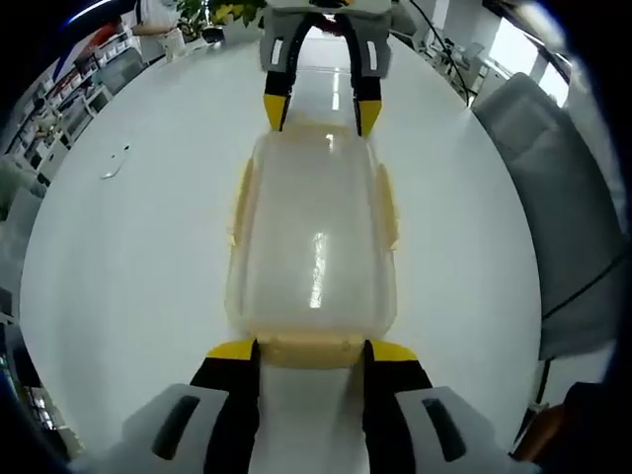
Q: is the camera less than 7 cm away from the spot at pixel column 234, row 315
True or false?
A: False.
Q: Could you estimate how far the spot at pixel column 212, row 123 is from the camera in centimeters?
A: 20.3
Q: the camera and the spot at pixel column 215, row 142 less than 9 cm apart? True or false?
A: False.
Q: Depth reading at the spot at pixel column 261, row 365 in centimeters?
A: 11.0
